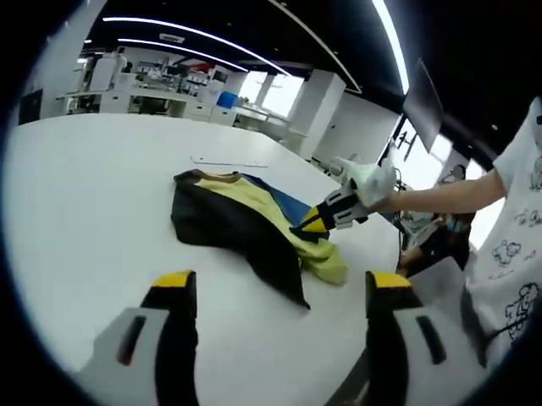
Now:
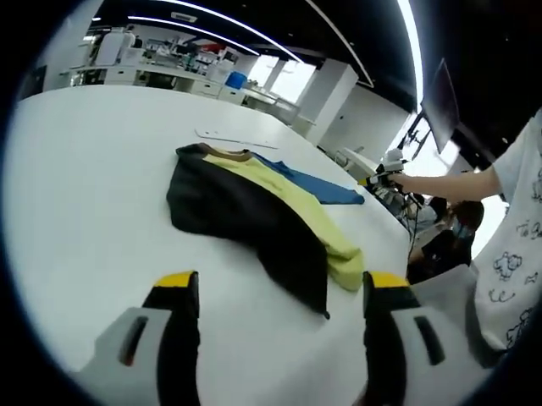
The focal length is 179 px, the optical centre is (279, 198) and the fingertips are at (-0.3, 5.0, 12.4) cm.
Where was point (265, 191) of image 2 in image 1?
[248, 208]
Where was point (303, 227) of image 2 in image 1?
[280, 235]
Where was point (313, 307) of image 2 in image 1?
[297, 301]
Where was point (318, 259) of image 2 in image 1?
[292, 258]
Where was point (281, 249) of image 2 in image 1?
[265, 253]
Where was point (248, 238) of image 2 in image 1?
[239, 247]
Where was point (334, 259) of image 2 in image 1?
[313, 259]
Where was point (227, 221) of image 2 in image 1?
[220, 234]
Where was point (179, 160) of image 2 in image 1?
[176, 186]
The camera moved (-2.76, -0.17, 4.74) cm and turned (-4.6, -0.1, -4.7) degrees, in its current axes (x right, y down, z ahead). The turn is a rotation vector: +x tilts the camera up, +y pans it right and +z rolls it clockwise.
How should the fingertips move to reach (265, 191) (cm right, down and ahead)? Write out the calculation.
Match in image 1: (248, 208)
Lens distortion: small
Without the rotation = (248, 208) rotated by (4.6, 0.1, 4.7) degrees = (248, 191)
Shift in x = 248 - 265 = -17 px
Pixels from centre = 248 - 279 = -31 px
Depth = (focal length * move right - pixels from centre * move ahead) / shift = (179 * (-2.76) - (-31) * 4.74) / (-17) = (-494.04 - (-146.94)) / (-17) = -347.1 / (-17) = 20.4 cm
Right of the camera = (x - centre x) * depth / focal length = (265 - 279) * 20.4 / 179 = -1.6 cm
Down from the camera = (y - centre y) * depth / focal length = (191 - 198) * 20.4 / 179 = -0.8 cm
From the fingertips = (right, down, depth) - fingertips = (-1.6, -0.8, 20.4) - (-0.3, 5.0, 12.4) = (-1.3, -5.8, 8.0) cm
Is that point where the fingertips would close? no
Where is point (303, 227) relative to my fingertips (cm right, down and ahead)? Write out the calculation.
Match in image 1: (280, 235)
Lens distortion: small
Without the rotation = (280, 235) rotated by (4.6, 0.1, 4.7) degrees = (278, 220)
Shift in x = 278 - 303 = -25 px
Pixels from centre = 278 - 279 = -1 px
Depth = (focal length * move right - pixels from centre * move ahead) / shift = (179 * (-2.76) - (-1) * 4.74) / (-25) = (-494.04 - (-4.74)) / (-25) = -489.3 / (-25) = 19.6 cm
Right of the camera = (x - centre x) * depth / focal length = (303 - 279) * 19.6 / 179 = 2.6 cm
Down from the camera = (y - centre y) * depth / focal length = (227 - 198) * 19.6 / 179 = 3.2 cm
From the fingertips = (right, down, depth) - fingertips = (2.6, 3.2, 19.6) - (-0.3, 5.0, 12.4) = (2.9, -1.8, 7.2) cm
Is that point where the fingertips would close? no
